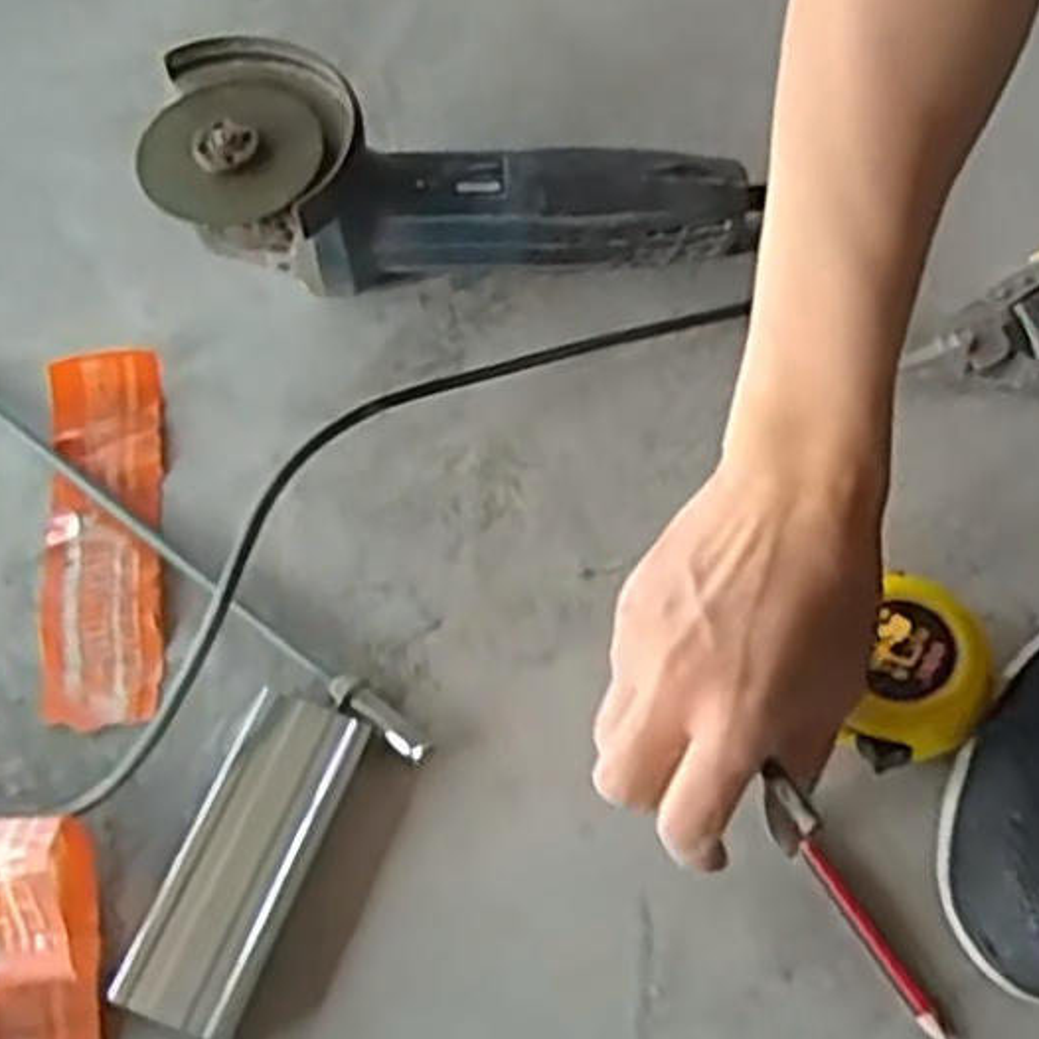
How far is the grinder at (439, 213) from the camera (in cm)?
63.9
